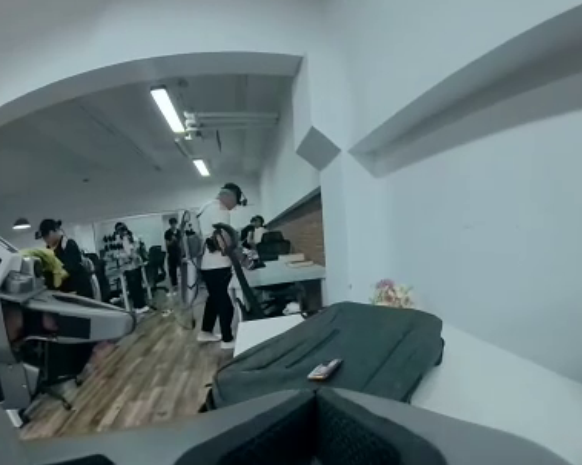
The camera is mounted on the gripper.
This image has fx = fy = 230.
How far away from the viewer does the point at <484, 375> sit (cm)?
29 cm

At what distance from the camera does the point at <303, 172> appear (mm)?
2193 mm

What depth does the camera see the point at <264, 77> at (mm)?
2721 mm

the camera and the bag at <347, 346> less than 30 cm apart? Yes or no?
no

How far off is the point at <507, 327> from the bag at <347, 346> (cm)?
53 cm

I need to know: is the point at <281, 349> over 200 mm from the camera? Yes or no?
yes

